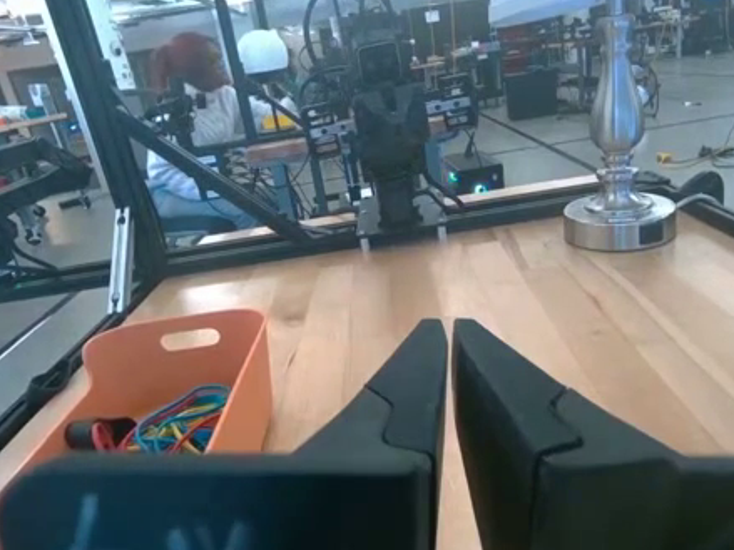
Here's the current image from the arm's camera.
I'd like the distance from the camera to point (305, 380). 47.0 cm from the camera.
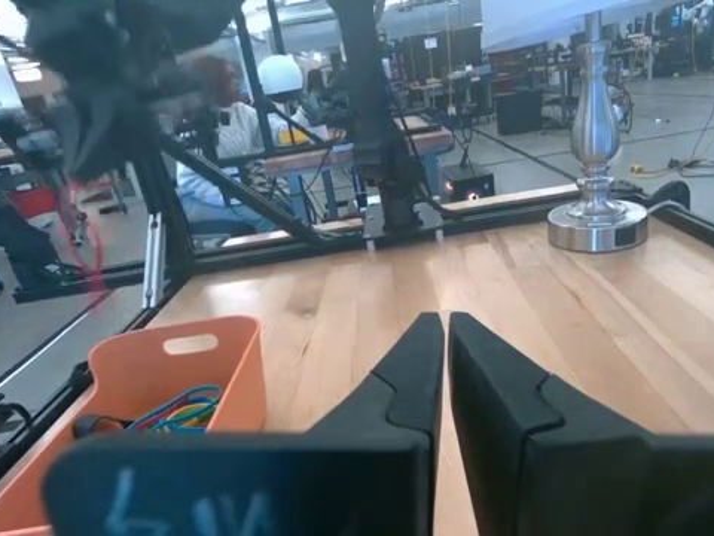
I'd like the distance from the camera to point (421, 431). 6.0 cm from the camera.
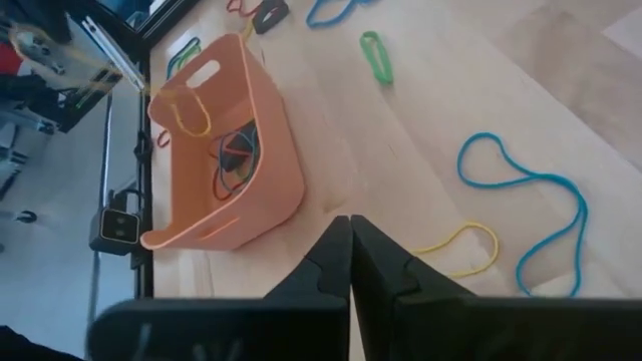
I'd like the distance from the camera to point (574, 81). 21.9 cm from the camera.
